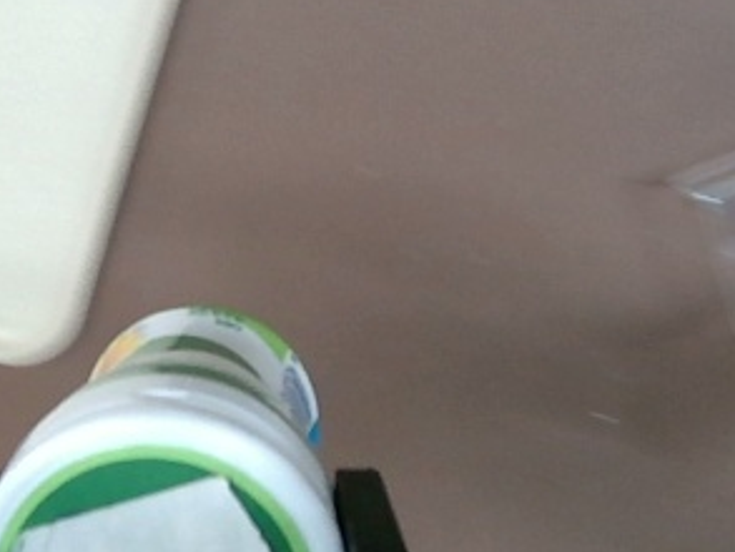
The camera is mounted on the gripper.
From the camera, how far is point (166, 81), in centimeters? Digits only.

43

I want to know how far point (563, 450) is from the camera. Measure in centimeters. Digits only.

52

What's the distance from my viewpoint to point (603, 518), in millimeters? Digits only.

533

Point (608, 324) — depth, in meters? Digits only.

0.50

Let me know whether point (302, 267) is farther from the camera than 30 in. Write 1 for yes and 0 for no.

0

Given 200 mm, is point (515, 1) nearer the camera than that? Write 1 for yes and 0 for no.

0

